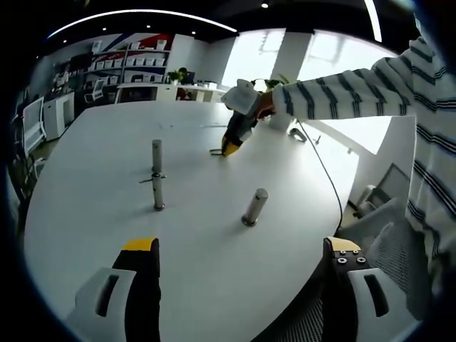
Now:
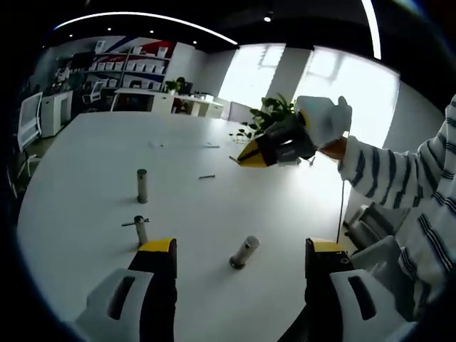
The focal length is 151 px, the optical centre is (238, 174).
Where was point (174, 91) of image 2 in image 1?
[176, 81]
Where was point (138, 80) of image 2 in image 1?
[139, 75]
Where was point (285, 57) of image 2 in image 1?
[286, 41]
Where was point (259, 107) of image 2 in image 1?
[264, 90]
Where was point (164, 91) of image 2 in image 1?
[167, 82]
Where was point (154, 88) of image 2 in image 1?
[157, 80]
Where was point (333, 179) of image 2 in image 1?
[339, 157]
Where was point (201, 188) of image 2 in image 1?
[211, 159]
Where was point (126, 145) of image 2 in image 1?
[136, 128]
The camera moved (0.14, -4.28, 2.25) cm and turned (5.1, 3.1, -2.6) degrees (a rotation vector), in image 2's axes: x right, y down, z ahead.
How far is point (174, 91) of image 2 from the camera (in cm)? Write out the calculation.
Match in image 1: (176, 81)
Lens distortion: too large to triangulate
Depth ≈ 257.7 cm
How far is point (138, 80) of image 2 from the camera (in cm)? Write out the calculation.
Match in image 1: (139, 75)
Lens distortion: too large to triangulate
Depth ≈ 311.4 cm
